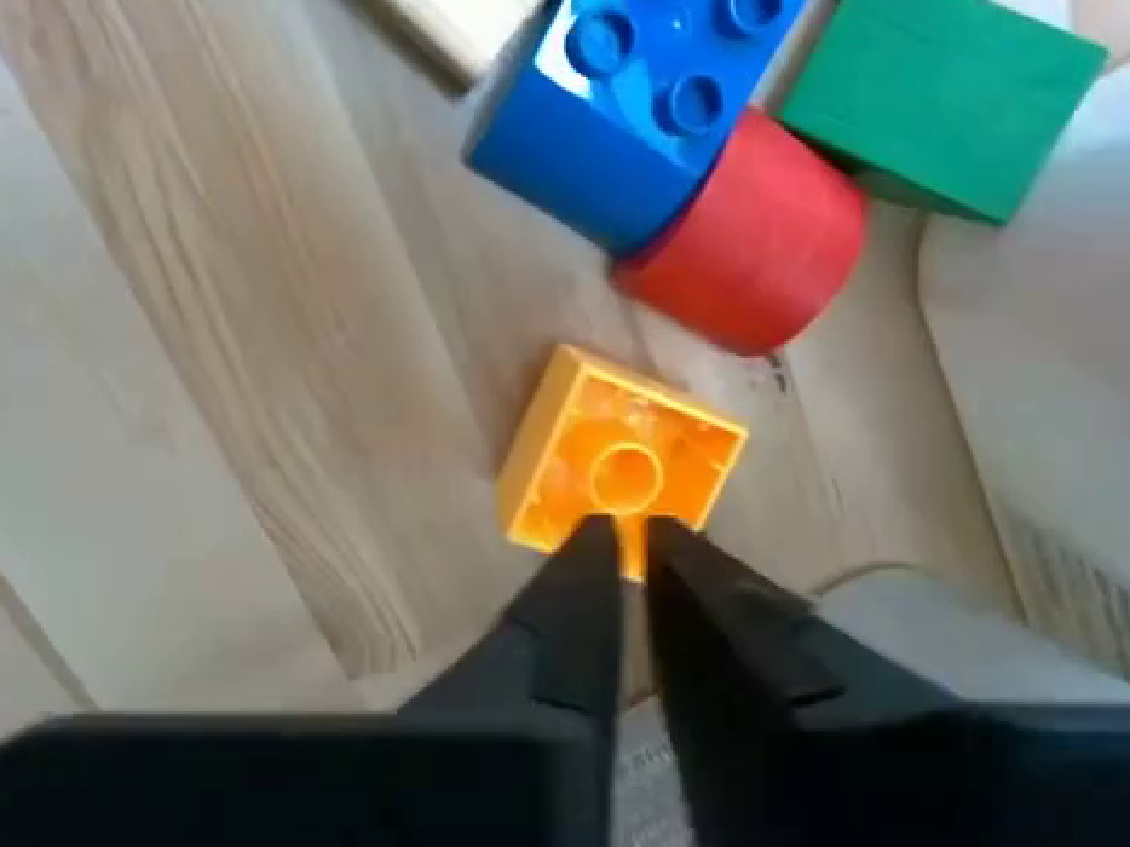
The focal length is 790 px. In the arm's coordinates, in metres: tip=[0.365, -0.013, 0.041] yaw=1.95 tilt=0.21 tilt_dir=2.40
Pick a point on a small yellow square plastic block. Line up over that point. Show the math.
Small yellow square plastic block: pixel (625, 451)
Going straight down, the gripper lands at: (605, 499)
Gap right in the picture: about 0.004 m
Gap up in the picture: about 0.006 m
Picture right, in the arm's axes = (cos(yaw), sin(yaw)) = (cos(1.95), sin(1.95)) = (-0.370, 0.929)
Picture up, in the arm's axes = (-sin(yaw), cos(yaw)) = (-0.929, -0.370)
Move = gap right * picture right + gap up * picture up = 0.004 * (-0.370, 0.929) + 0.006 * (-0.929, -0.370) = (-0.007, 0.001) m
Goal = tip + move = (0.365, -0.013) + (-0.007, 0.001) = (0.358, -0.012) m
Distance to move = sqrt((-0.007)^2 + 0.001^2) = 0.007 m
Lined up to begin with (within 0.02 m)? 0.007 < 0.02, so yes
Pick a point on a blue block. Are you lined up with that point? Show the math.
Blue block: pixel (625, 95)
Going straight down, the gripper lands at: (605, 499)
Gap right in the picture: about 0.003 m
Gap up in the picture: about 0.061 m
Picture right, in the arm's axes = (cos(yaw), sin(yaw)) = (cos(1.95), sin(1.95)) = (-0.370, 0.929)
Picture up, in the arm's axes = (-sin(yaw), cos(yaw)) = (-0.929, -0.370)
Move = gap right * picture right + gap up * picture up = 0.003 * (-0.370, 0.929) + 0.061 * (-0.929, -0.370) = (-0.058, -0.020) m
Goal = tip + move = (0.365, -0.013) + (-0.058, -0.020) = (0.307, -0.033) m
Distance to move = sqrt((-0.058)^2 + (-0.020)^2) = 0.061 m
Lined up (within 0.02 m)? 0.061 >= 0.02, so no
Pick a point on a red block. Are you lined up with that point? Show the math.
Red block: pixel (741, 269)
Going straight down, the gripper lands at: (605, 499)
Gap right in the picture: about 0.024 m
Gap up in the picture: about 0.035 m
Picture right, in the arm's axes = (cos(yaw), sin(yaw)) = (cos(1.95), sin(1.95)) = (-0.370, 0.929)
Picture up, in the arm's axes = (-sin(yaw), cos(yaw)) = (-0.929, -0.370)
Move = gap right * picture right + gap up * picture up = 0.024 * (-0.370, 0.929) + 0.035 * (-0.929, -0.370) = (-0.041, 0.009) m
Goal = tip + move = (0.365, -0.013) + (-0.041, 0.009) = (0.324, -0.004) m
Distance to move = sqrt((-0.041)^2 + 0.009^2) = 0.042 m
Lined up (within 0.02 m)? 0.042 >= 0.02, so no
